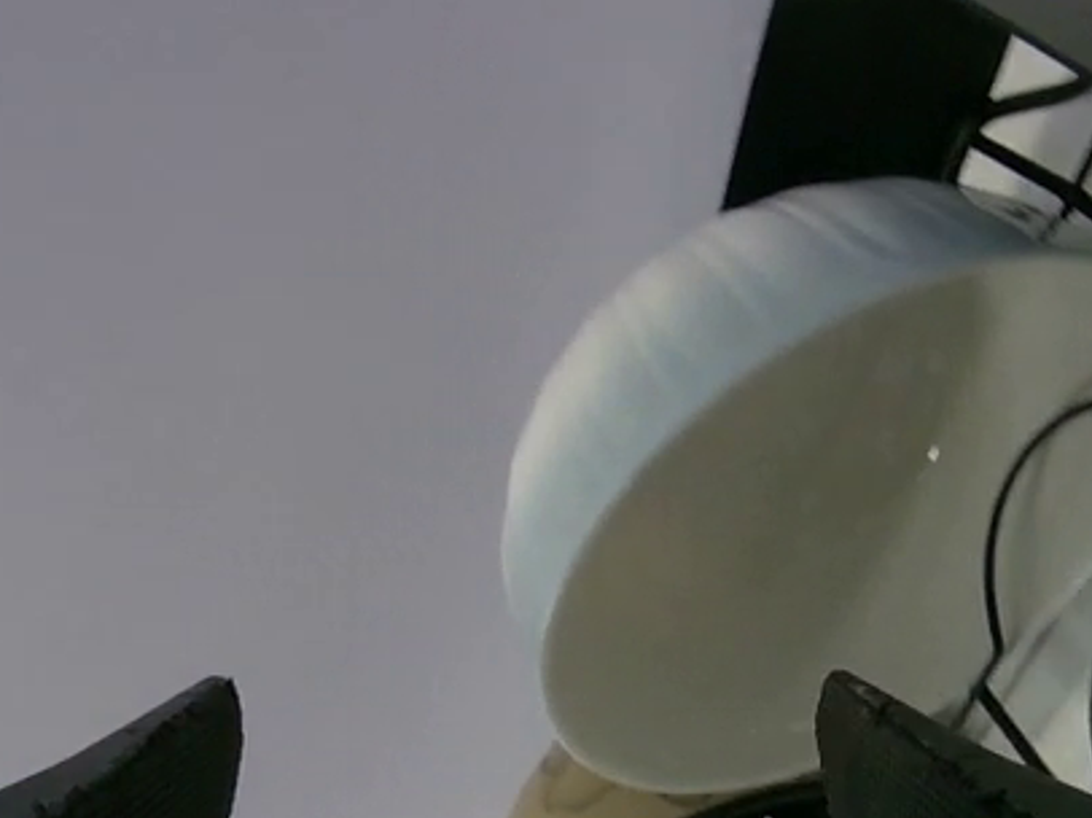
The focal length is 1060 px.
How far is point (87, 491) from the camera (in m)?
0.366
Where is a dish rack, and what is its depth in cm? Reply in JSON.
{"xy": [891, 30], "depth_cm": 19.1}
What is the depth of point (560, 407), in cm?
15.9
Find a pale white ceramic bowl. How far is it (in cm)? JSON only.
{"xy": [754, 353], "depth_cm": 13.9}
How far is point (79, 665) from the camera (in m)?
0.416
